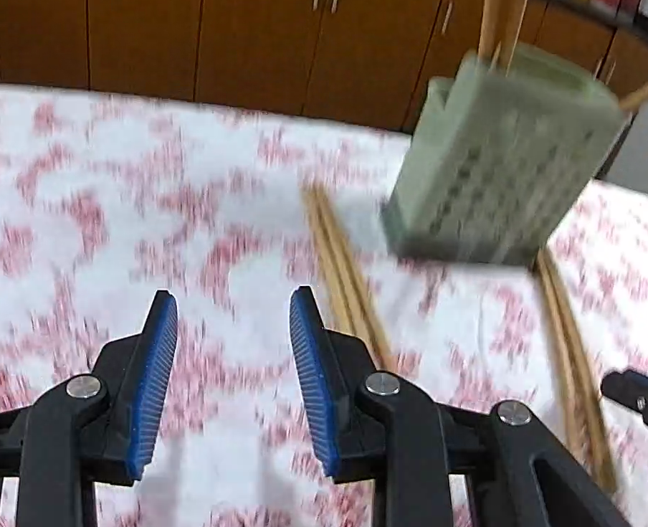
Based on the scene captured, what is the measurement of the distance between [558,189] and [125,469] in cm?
29.0

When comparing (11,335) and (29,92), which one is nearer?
(11,335)

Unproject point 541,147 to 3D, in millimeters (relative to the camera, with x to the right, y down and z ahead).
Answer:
(134, -63, 237)

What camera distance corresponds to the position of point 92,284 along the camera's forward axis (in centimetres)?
21.8

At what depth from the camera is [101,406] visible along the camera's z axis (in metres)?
0.07

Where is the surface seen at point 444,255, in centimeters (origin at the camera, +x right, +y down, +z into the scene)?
(8.5, -0.3, 30.2)

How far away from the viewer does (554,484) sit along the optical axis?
0.06 meters

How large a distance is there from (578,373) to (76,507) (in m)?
0.30

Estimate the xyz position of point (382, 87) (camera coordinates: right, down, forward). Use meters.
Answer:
(0.215, -0.587, 1.416)

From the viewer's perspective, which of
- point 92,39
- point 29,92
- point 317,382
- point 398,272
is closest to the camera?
point 317,382

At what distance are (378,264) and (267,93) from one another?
125.8 centimetres

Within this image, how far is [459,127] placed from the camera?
8.83 inches

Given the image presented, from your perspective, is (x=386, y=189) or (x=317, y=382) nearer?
(x=317, y=382)

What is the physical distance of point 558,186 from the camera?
0.27 metres

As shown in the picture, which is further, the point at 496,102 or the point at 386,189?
the point at 386,189

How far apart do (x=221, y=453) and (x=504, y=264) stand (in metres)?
0.24

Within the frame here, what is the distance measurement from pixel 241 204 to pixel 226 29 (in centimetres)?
115.8

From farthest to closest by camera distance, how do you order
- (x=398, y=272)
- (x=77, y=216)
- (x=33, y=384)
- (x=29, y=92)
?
(x=29, y=92) > (x=398, y=272) > (x=77, y=216) > (x=33, y=384)

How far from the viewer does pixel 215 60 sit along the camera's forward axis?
1.27 m

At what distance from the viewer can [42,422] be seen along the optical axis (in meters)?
0.06

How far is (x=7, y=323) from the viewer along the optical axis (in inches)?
7.23

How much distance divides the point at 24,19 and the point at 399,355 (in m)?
1.52

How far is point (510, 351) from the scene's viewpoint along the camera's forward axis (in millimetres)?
264
